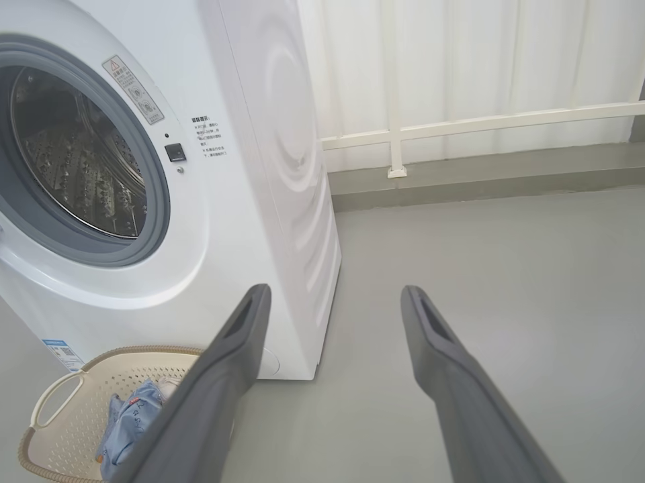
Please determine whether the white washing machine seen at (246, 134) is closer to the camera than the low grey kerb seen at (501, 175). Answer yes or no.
yes
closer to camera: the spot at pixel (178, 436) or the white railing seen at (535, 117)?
the spot at pixel (178, 436)
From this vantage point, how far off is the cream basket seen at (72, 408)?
55.0 cm
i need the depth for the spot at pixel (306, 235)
63.8 cm
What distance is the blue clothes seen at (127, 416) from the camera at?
51.3 cm
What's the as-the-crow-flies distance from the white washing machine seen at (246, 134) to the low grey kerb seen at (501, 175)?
103.7 cm
